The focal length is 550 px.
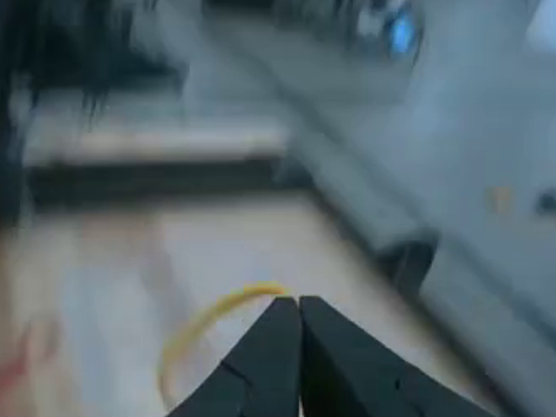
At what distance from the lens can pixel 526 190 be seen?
291.2 cm

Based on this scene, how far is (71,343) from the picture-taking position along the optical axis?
0.389 metres

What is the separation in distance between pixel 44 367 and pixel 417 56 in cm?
453.6

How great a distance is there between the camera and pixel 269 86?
344.9cm

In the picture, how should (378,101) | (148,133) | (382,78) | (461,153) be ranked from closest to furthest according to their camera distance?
(148,133) < (461,153) < (378,101) < (382,78)

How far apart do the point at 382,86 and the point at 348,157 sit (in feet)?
4.078

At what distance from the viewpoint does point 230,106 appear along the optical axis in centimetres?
306.2

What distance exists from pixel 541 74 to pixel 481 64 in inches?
19.63

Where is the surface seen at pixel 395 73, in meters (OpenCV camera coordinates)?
(0.869, -1.005, 4.157)

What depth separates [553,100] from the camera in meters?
4.241

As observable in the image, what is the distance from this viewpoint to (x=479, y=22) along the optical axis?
16.113 ft

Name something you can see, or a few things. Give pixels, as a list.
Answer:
- yellow rubber band (204,327)

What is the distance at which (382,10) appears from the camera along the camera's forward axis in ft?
14.820

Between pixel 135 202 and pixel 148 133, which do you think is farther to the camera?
pixel 148 133

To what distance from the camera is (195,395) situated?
0.066 m

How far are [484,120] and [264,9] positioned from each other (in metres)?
2.020

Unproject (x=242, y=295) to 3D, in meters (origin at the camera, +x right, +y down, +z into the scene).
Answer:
(-0.031, 0.076, 0.478)

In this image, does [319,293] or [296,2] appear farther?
[296,2]
